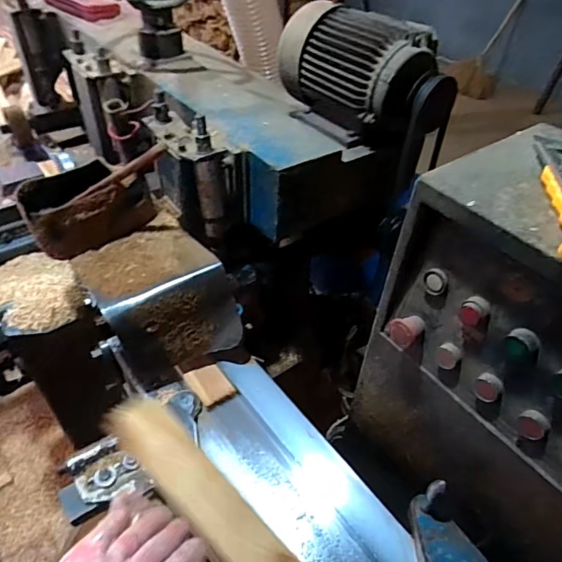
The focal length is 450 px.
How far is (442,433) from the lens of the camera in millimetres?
590

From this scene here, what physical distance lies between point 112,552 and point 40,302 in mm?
634

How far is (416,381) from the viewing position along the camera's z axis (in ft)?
1.945

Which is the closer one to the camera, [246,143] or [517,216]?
[517,216]

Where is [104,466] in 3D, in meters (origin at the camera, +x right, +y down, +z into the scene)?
(-0.265, 0.280, 0.652)

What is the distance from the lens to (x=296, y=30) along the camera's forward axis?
850mm

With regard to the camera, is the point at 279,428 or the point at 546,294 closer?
the point at 546,294

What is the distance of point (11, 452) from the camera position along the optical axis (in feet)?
4.642

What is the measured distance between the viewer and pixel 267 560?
0.468m

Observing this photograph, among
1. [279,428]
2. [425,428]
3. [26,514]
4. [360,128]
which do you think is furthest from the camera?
[26,514]

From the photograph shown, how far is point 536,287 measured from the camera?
42.1cm

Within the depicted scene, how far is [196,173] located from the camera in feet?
2.408

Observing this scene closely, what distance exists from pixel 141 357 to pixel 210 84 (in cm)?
56.1

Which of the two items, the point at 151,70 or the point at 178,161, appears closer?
the point at 178,161

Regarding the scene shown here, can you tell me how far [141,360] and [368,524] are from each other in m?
0.428

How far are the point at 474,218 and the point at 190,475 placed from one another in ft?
1.353

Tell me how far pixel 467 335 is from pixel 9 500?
4.751 ft

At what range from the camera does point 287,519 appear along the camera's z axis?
2.101 ft

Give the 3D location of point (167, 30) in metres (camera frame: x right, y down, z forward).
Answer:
(-0.241, -0.520, 1.000)

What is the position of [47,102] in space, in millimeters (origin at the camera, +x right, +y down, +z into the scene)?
(-680, -512, 1352)

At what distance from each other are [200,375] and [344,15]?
2.188 feet

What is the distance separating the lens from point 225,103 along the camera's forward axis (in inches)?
34.83

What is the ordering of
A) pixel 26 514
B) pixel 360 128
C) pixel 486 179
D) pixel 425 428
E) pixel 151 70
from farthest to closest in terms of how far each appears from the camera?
pixel 26 514
pixel 151 70
pixel 360 128
pixel 425 428
pixel 486 179
